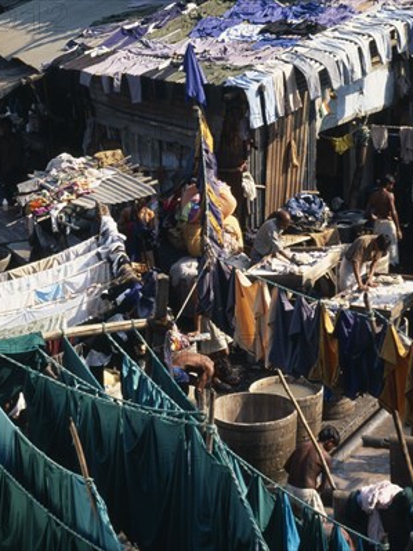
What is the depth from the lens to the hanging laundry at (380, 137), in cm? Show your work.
Edge pixels: (379, 125), (379, 150)
Real span across the view ~ 37.7 cm
Span in the image = 150 - 125 = 25 px
Focal length ~ 1410 px
Distance from the camera = focal length * real span / span in the image = 1410 * 37.7 / 25 = 2126.3 cm
